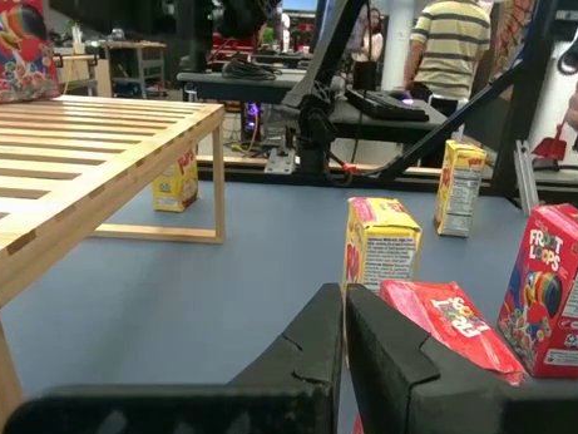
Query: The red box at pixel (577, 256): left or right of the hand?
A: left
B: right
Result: B
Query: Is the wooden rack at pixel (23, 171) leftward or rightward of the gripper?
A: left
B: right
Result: A
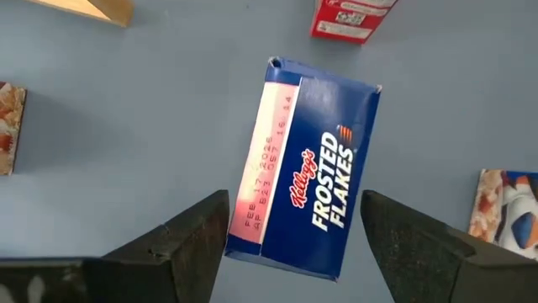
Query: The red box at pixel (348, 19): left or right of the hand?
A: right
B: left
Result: A
